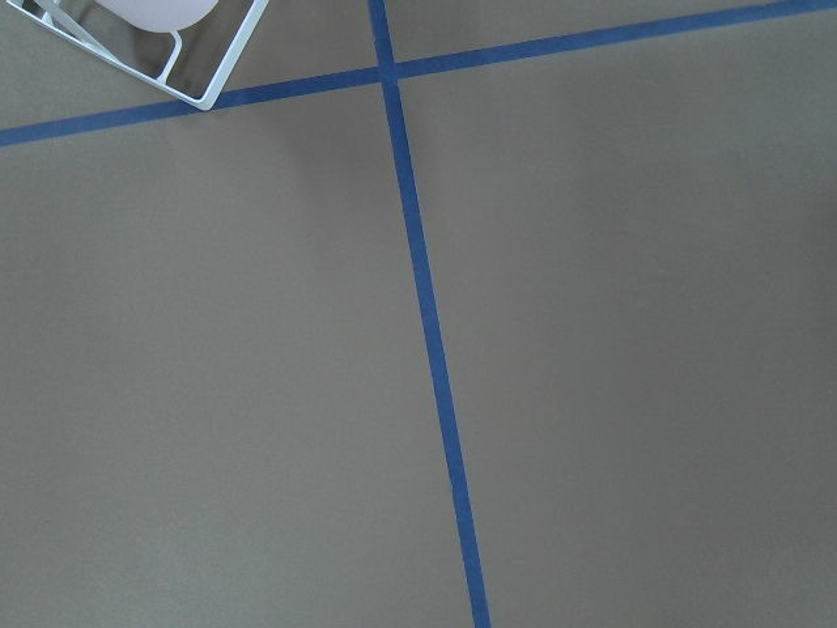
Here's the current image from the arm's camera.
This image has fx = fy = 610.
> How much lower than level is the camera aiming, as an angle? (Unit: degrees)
About 89°.
